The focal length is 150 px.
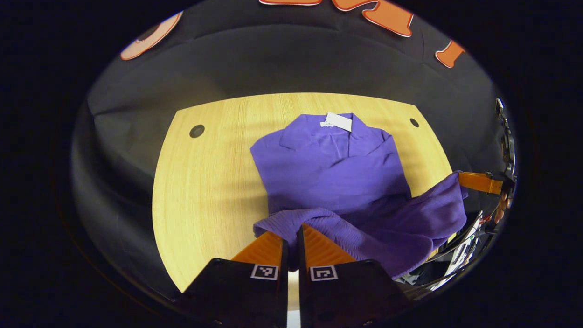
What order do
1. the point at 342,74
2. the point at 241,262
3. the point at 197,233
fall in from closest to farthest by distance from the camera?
1. the point at 241,262
2. the point at 197,233
3. the point at 342,74

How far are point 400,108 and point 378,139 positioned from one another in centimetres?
32.4

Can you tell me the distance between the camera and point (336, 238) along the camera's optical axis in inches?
5.91

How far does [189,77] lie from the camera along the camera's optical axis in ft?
0.989

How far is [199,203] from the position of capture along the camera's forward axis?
12.68 inches

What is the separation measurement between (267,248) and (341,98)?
573mm

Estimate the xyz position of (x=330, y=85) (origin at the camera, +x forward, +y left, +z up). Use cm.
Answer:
(44.4, -13.5, 31.2)

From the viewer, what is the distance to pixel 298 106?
0.467 m

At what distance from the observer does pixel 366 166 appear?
370mm

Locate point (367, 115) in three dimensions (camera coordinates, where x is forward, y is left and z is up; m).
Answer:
(0.467, -0.274, 0.199)

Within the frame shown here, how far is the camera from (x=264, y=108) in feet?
1.500

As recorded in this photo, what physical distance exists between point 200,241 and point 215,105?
19.83 inches

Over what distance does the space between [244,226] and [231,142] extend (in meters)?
0.262

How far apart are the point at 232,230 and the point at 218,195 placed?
0.104 metres

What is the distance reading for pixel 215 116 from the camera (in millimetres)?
443

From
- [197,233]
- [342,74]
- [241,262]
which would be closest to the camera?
[241,262]

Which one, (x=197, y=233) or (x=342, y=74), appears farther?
(x=342, y=74)

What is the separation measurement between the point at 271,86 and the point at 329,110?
0.217m

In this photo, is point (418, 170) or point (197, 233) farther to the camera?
point (418, 170)

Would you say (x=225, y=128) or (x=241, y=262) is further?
(x=225, y=128)

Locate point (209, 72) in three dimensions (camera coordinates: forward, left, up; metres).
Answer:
(0.312, 0.244, 0.310)

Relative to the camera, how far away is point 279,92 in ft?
1.565

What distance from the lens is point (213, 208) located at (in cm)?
31.8
